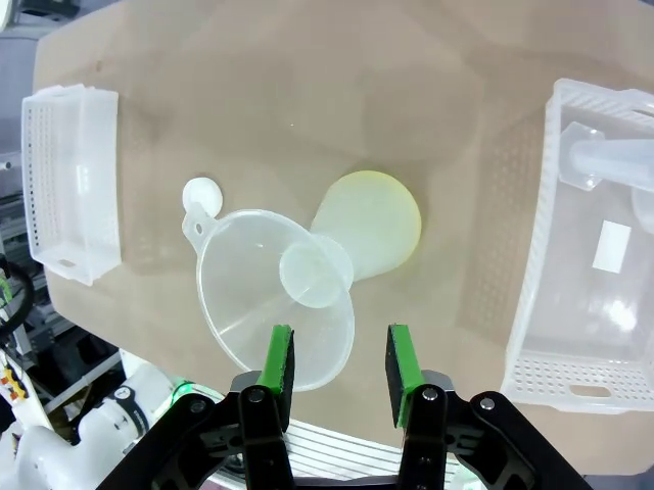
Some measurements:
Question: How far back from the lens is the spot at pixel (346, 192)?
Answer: ~13.5 in

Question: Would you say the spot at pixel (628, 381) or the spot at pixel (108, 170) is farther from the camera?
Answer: The spot at pixel (108, 170)

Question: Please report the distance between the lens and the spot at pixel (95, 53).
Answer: ~17.0 in

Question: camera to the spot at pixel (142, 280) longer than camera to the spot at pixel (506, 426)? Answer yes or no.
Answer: Yes

